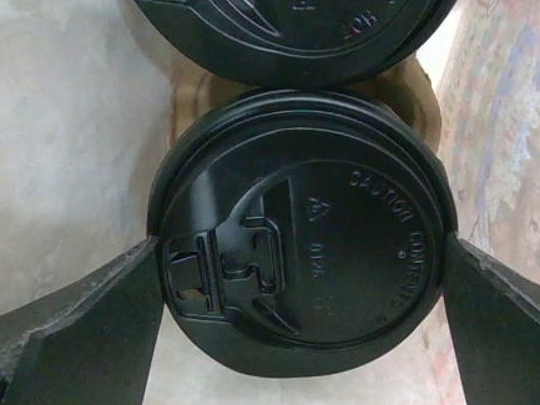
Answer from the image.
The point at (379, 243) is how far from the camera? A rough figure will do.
14cm
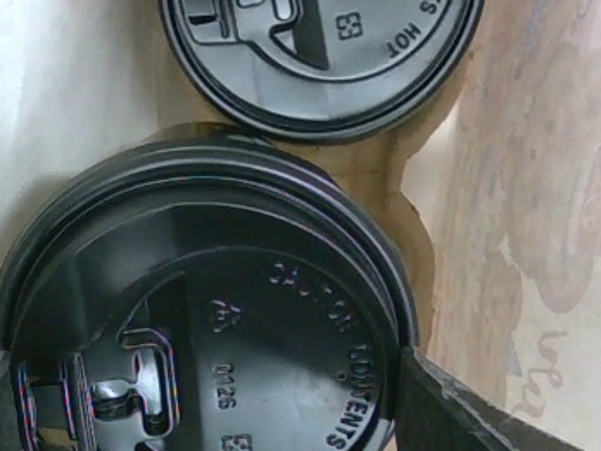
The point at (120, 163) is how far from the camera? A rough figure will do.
14cm
